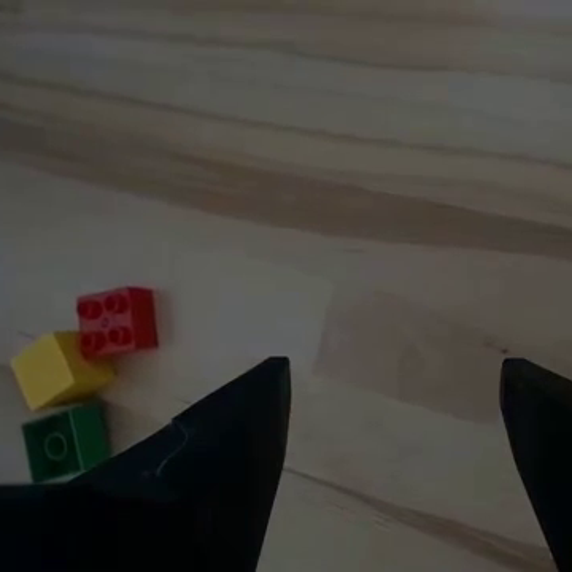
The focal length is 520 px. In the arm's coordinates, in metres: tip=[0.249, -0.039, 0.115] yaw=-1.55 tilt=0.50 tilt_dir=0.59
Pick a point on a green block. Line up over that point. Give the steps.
Green block: pixel (65, 436)
Spot straight below the gripper: (455, 344)
Gap right in the image ≈ -0.189 m
Gap up in the image ≈ -0.048 m
Image right, in the arm's axes = (cos(yaw), sin(yaw)) = (cos(-1.55), sin(-1.55)) = (0.021, -1.000)
Image up, in the arm's axes = (-sin(yaw), cos(yaw)) = (1.000, 0.021)
Move = gap right · image right + gap up · image up = -0.189 · (0.021, -1.000) + (-0.048) · (1.000, 0.021) = (-0.052, 0.188) m
Goal = tip + move = (0.249, -0.039) + (-0.052, 0.188) = (0.197, 0.149) m
Distance to move = √((-0.052)² + 0.188²) = 0.195 m
Lined up before the move (within 0.02 m)? 0.195 ≥ 0.02, so no
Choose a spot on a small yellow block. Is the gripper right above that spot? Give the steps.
Small yellow block: pixel (57, 375)
Spot straight below the gripper: (455, 344)
Gap right in the image ≈ -0.186 m
Gap up in the image ≈ -0.017 m
Image right, in the arm's axes = (cos(yaw), sin(yaw)) = (cos(-1.55), sin(-1.55)) = (0.021, -1.000)
Image up, in the arm's axes = (-sin(yaw), cos(yaw)) = (1.000, 0.021)
Move = gap right · image right + gap up · image up = -0.186 · (0.021, -1.000) + (-0.017) · (1.000, 0.021) = (-0.021, 0.186) m
Goal = tip + move = (0.249, -0.039) + (-0.021, 0.186) = (0.228, 0.147) m
Distance to move = √((-0.021)² + 0.186²) = 0.187 m
Lined up (within 0.02 m)? 0.187 ≥ 0.02, so no
